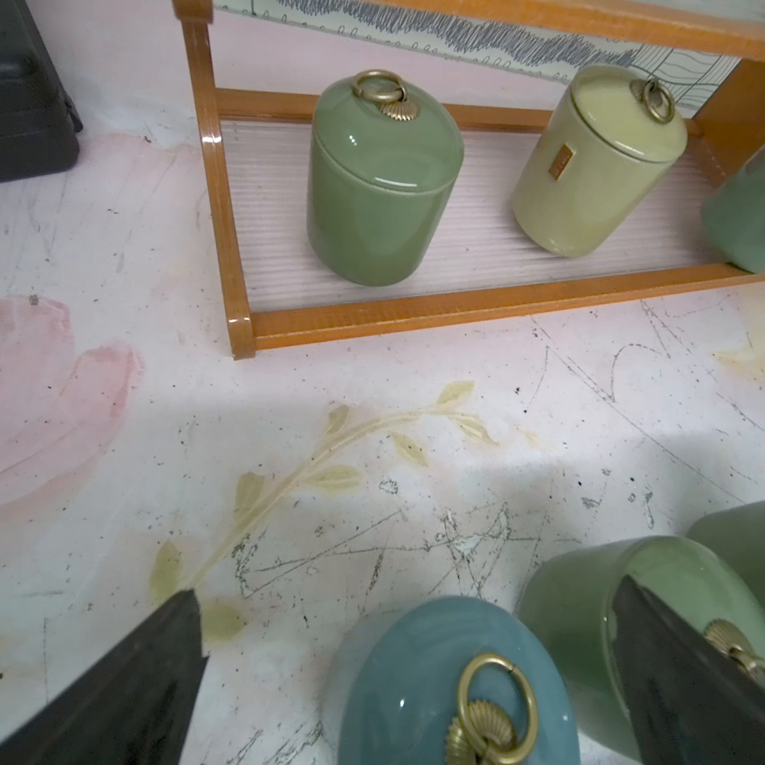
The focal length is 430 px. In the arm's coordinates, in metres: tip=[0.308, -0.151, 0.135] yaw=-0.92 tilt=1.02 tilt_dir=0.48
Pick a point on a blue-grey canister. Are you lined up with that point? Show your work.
Blue-grey canister: pixel (444, 669)
Where the gripper would land if lowered straight down: (343, 627)
Error right in the image ~ 0.019 m
Error up in the image ~ -0.012 m
Image right, in the arm's axes = (cos(yaw), sin(yaw)) = (cos(-0.92), sin(-0.92)) = (0.606, -0.796)
Image up, in the arm's axes = (-sin(yaw), cos(yaw)) = (0.796, 0.606)
Move = error right * image right + error up * image up = 0.019 * (0.606, -0.796) + (-0.012) * (0.796, 0.606) = (0.002, -0.022) m
New position = tip + move = (0.308, -0.151) + (0.002, -0.022) = (0.310, -0.173) m
Length of the move = sqrt(0.002**2 + (-0.022)**2) = 0.022 m
Lined up (within 0.02 m)? 0.022 >= 0.02, so no
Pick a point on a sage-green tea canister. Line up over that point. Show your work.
Sage-green tea canister: pixel (753, 204)
Where the gripper would land if lowered straight down: (343, 627)
Error right in the image ~ 0.281 m
Error up in the image ~ 0.259 m
Image right, in the arm's axes = (cos(yaw), sin(yaw)) = (cos(-0.92), sin(-0.92)) = (0.606, -0.796)
Image up, in the arm's axes = (-sin(yaw), cos(yaw)) = (0.796, 0.606)
Move = error right * image right + error up * image up = 0.281 * (0.606, -0.796) + 0.259 * (0.796, 0.606) = (0.376, -0.067) m
New position = tip + move = (0.308, -0.151) + (0.376, -0.067) = (0.684, -0.218) m
Length of the move = sqrt(0.376**2 + (-0.067)**2) = 0.382 m
Already lined up (within 0.02 m)? 0.382 >= 0.02, so no
